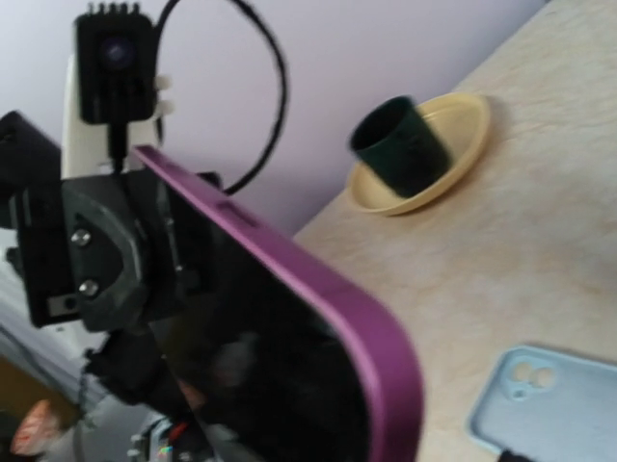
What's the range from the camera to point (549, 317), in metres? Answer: 0.330 m.
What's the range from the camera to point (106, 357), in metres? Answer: 0.500 m.
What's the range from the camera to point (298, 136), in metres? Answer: 0.703 m.
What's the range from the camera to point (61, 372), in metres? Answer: 0.766 m.
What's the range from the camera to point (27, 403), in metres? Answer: 1.462 m.
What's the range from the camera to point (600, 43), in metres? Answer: 0.493 m.
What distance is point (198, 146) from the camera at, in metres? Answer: 0.683 m.
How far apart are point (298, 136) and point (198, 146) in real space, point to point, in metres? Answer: 0.144 m.
